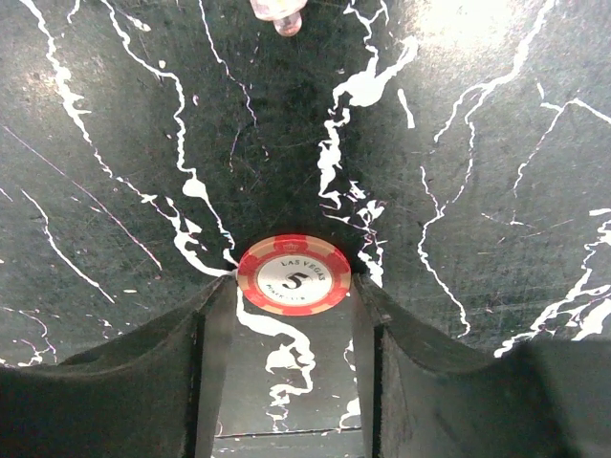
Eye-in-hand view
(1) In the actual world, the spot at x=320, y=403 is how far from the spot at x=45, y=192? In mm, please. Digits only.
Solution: 162
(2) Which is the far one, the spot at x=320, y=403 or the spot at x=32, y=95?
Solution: spot at x=320, y=403
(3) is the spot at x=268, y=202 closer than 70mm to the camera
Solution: no
